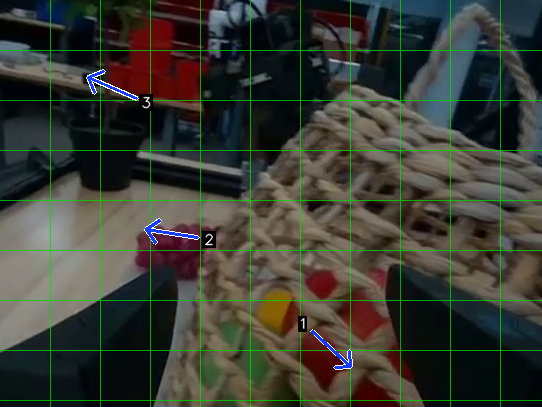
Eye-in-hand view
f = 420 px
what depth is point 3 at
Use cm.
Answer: 240.6
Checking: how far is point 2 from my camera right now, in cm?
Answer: 57.6
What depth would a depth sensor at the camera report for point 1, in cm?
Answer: 12.8
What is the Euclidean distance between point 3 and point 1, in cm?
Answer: 265.0
